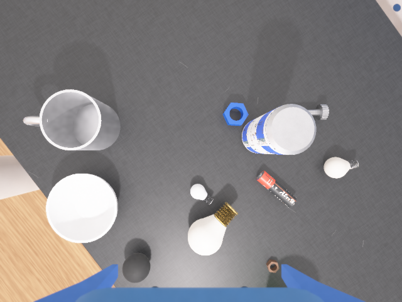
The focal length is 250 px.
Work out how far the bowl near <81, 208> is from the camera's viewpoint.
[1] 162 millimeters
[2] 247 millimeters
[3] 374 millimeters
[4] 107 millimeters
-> [3] 374 millimeters
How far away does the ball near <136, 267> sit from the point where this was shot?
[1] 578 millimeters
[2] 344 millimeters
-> [2] 344 millimeters
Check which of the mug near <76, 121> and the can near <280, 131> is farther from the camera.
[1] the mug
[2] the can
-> [1] the mug
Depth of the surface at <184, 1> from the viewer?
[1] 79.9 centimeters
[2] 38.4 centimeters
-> [2] 38.4 centimeters
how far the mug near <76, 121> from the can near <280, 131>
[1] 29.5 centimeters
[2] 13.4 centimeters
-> [1] 29.5 centimeters
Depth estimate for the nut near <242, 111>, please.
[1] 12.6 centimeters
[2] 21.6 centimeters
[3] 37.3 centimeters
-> [3] 37.3 centimeters
